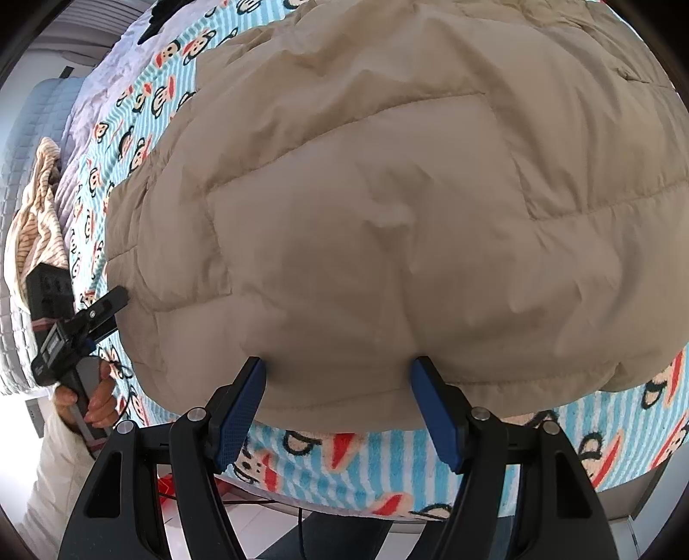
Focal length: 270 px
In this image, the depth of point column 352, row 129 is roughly 99 mm.
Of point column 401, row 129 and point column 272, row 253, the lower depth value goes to point column 401, row 129.
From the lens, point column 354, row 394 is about 132 mm away.
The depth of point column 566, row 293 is 78 mm.
